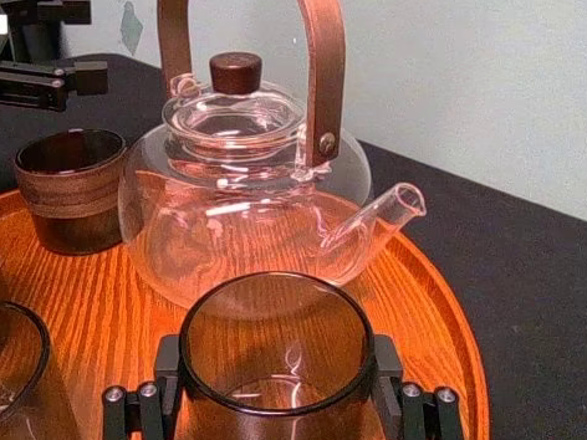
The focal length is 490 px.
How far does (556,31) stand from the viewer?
0.322 m

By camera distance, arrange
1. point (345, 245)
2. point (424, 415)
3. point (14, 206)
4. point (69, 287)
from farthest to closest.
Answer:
point (14, 206) > point (69, 287) > point (345, 245) > point (424, 415)

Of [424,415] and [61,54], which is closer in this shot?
[424,415]

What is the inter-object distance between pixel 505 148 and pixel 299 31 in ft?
0.736

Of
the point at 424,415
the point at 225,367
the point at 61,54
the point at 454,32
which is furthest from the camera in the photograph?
the point at 61,54

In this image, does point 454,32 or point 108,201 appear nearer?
point 108,201

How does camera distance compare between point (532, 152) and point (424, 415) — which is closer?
point (424, 415)

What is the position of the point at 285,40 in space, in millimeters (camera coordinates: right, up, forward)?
(-8, 182, 490)

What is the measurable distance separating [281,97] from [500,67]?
190 millimetres

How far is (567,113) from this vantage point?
33.6cm

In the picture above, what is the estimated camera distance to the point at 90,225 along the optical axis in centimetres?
28.8

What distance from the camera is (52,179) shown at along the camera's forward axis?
0.878 ft

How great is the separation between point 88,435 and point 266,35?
16.68 inches

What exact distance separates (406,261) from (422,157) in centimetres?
16.7

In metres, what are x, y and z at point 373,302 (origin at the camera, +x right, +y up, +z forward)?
(0.042, -0.044, 0.265)

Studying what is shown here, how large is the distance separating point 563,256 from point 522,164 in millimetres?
87

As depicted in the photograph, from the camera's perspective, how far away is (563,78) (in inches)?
12.96

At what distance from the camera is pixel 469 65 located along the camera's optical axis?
1.214 feet

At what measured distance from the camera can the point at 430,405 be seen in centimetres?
15.5

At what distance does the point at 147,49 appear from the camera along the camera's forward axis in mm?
689

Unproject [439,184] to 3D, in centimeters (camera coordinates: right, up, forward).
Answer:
(11.3, 2.8, 38.8)

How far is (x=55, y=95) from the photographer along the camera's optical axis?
0.255 m

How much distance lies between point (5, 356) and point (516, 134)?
0.348 meters
